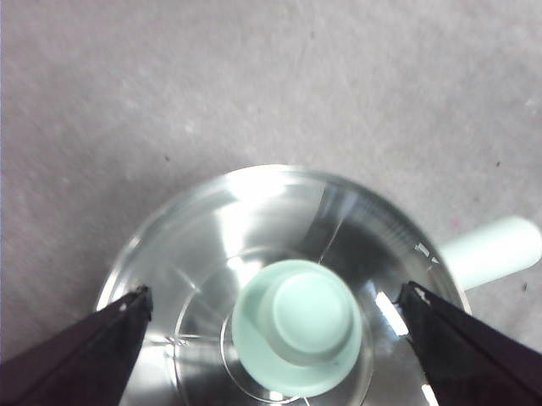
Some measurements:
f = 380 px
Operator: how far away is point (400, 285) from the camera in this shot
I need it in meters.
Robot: Approximately 0.188 m.
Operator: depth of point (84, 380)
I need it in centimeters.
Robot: I'd estimate 8.8 cm.
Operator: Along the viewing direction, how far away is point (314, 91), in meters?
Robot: Point (314, 91) sits about 0.407 m away.
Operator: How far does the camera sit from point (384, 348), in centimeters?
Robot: Around 19.2 cm.
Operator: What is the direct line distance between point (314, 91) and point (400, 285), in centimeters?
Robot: 27.1 cm
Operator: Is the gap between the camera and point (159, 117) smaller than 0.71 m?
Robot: yes
